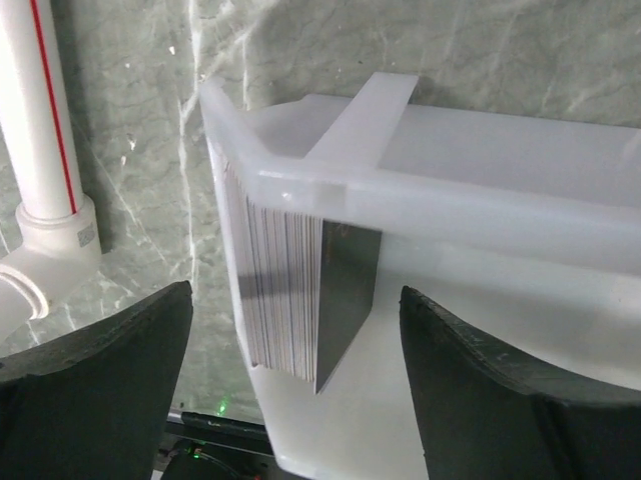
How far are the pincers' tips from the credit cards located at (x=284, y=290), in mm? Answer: 16 millimetres
